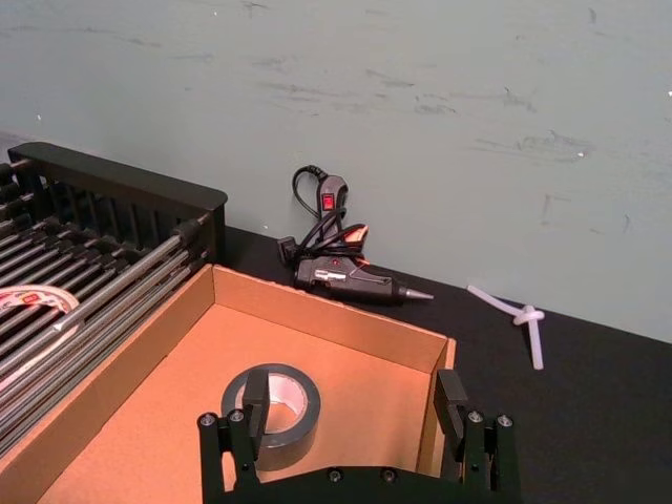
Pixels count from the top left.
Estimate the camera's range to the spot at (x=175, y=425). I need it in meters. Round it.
About 0.26 m.

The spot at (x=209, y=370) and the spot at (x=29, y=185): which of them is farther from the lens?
It would be the spot at (x=29, y=185).

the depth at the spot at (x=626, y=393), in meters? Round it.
0.32 m or so.

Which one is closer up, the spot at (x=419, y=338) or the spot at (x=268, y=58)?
The spot at (x=419, y=338), by the look of it.

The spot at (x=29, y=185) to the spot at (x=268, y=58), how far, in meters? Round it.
Around 0.25 m.

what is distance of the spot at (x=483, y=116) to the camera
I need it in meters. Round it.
Roughly 0.32 m.

